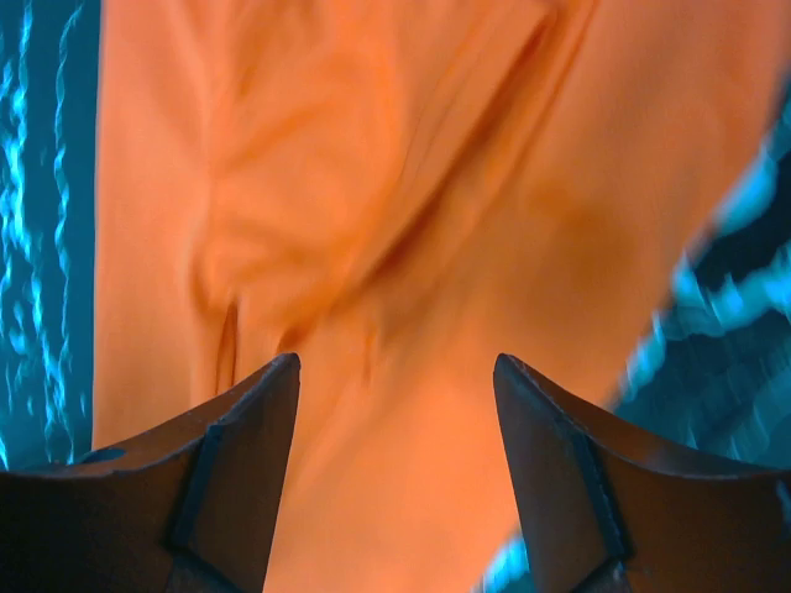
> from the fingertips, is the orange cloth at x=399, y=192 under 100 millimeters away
yes
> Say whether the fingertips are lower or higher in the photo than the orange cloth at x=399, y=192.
lower
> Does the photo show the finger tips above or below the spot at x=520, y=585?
above
